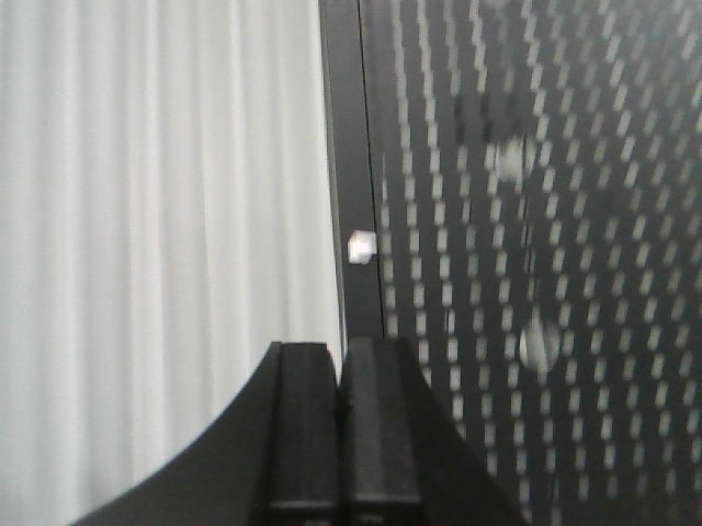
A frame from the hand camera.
Camera-to-pixel (672, 186) range, in inches?
11.7 inches
What's the z-distance of pixel (69, 349) from the camera, in inches?
40.8 inches
Estimate the distance that separates pixel (400, 179) and pixel (536, 347). Give it in inches.
4.5 inches
How distant is pixel (538, 333) from pixel (612, 216), in inches?
3.0 inches
Tell me the distance from the viewpoint to pixel (400, 179). Give it in inches.
11.7 inches
